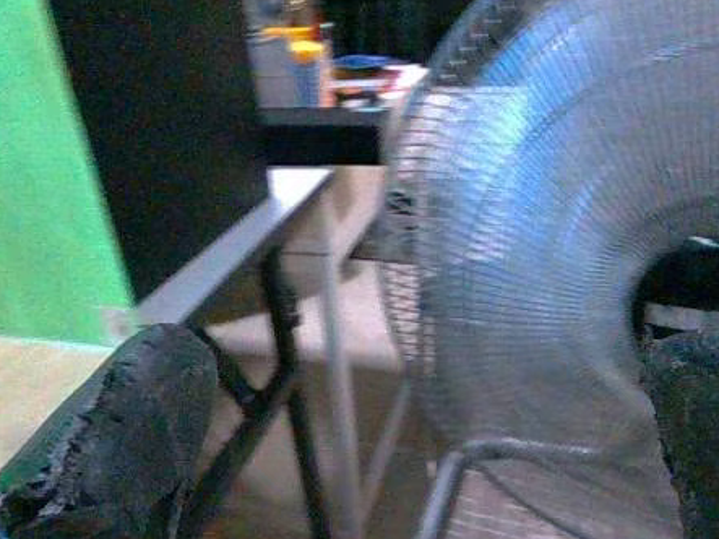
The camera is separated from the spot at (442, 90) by fourteen inches.
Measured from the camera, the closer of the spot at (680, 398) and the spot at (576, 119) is the spot at (680, 398).
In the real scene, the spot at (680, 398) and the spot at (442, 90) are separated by twelve inches, point to point.
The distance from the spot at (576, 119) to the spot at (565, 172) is one inch.
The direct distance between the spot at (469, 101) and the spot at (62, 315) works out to eleven inches.
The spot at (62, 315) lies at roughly sixteen inches from the camera.
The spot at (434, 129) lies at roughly fifteen inches from the camera.
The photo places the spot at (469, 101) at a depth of fourteen inches.
